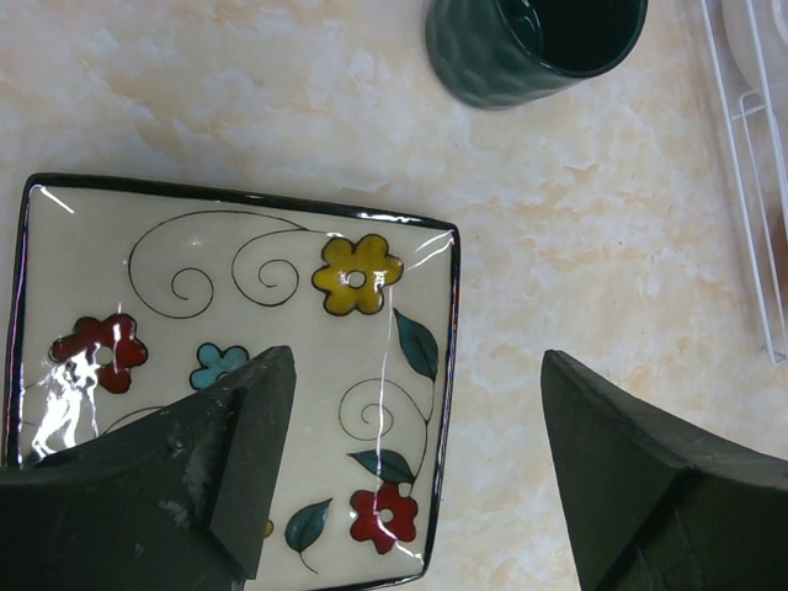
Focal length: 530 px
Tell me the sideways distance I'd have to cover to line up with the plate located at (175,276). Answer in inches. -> 4.6 in left
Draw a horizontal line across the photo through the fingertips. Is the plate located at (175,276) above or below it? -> above
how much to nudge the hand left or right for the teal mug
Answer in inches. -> 1.7 in right
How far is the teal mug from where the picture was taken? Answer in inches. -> approx. 9.4 in
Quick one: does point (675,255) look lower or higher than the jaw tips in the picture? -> higher
